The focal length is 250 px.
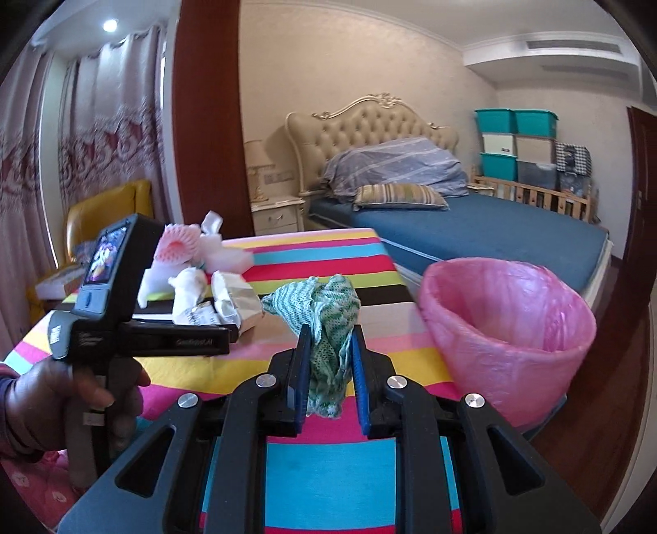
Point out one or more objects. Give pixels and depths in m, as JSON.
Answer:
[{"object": "pink bin", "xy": [509, 328], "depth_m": 0.330}, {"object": "green cloth", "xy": [328, 316], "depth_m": 0.113}]

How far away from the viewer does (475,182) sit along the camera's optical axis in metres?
2.908

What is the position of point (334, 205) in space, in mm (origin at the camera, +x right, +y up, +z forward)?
(26, 470, 1743)

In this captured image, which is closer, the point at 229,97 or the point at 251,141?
the point at 229,97

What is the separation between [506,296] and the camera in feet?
1.092

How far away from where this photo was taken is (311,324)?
117mm

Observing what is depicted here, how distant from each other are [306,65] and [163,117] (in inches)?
53.28

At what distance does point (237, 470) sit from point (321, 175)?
2.175 metres

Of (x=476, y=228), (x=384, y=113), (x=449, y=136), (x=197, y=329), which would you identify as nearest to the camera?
(x=197, y=329)

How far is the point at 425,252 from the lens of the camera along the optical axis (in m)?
0.962

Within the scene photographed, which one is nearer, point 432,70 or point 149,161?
point 149,161

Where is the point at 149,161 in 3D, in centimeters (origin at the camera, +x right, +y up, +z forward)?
(-138.0, 84.2, 142.2)

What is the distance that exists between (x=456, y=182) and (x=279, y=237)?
6.330ft

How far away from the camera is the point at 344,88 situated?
1.958m

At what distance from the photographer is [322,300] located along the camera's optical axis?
0.397ft

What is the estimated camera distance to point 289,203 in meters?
1.801

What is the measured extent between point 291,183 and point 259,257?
1.786m

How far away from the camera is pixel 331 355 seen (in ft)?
0.361
